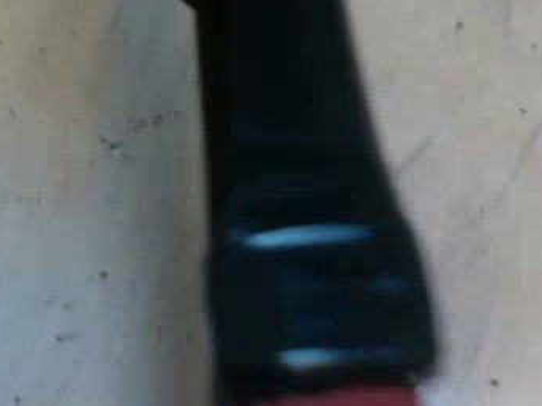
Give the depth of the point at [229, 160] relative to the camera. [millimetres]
123
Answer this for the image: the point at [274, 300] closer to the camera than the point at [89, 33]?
yes
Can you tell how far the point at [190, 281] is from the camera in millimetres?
247
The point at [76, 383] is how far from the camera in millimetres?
237
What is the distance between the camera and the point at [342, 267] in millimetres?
112
